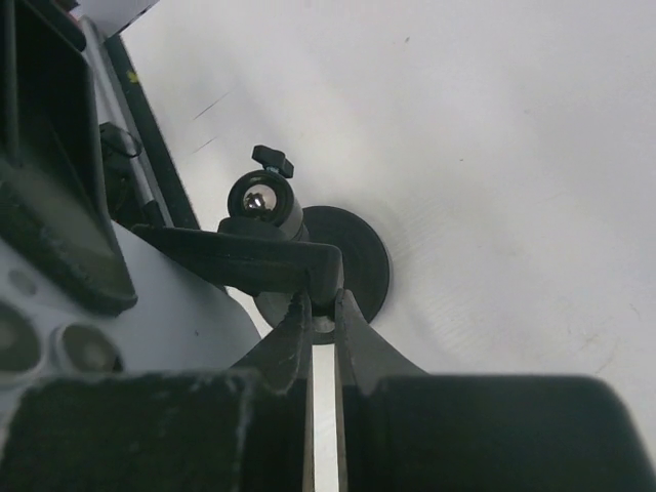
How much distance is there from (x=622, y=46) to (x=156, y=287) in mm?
390

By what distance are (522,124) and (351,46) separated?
18.8 cm

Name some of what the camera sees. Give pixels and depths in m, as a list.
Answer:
- phone [246,252]: 0.137 m

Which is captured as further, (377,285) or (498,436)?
(377,285)

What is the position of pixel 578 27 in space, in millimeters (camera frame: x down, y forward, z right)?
(-188, 332, 209)

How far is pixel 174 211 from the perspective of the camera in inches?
16.75

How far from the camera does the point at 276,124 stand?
41.0 centimetres

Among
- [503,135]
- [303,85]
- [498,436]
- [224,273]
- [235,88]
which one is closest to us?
[498,436]

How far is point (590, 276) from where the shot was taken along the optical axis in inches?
11.15

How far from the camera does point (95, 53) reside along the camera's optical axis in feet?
1.762

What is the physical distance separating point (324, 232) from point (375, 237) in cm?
4.4

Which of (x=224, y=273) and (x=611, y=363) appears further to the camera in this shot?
(x=611, y=363)

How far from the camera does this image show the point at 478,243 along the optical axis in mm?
315

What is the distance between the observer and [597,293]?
27.9cm

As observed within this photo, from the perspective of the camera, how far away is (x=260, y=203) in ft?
0.545

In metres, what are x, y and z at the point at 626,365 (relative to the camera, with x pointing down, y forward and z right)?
(0.076, 0.263, 0.198)

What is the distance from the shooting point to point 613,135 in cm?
30.2

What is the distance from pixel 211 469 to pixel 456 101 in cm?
37.4
